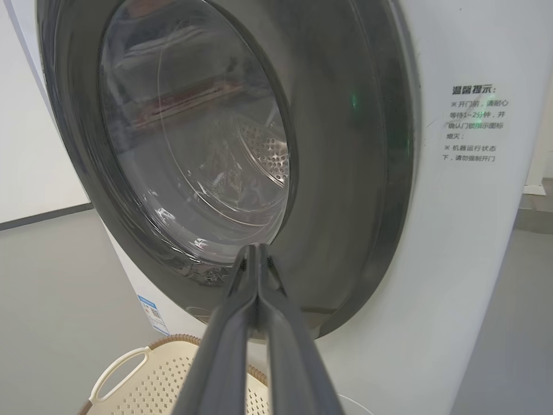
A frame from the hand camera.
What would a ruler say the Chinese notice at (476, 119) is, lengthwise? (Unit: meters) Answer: approx. 0.045 metres
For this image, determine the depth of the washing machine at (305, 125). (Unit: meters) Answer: approx. 0.186 metres
